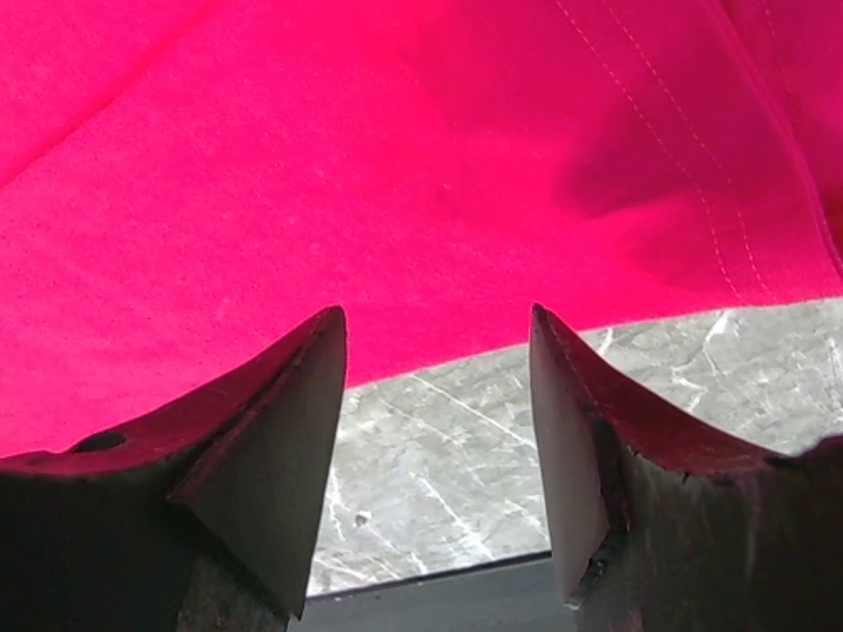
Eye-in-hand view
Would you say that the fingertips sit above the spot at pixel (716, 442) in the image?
yes
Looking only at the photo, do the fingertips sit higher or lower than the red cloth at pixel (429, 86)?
lower
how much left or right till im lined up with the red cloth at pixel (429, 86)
left: 0.1 centimetres
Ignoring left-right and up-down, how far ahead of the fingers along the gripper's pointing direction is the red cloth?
3.2 centimetres
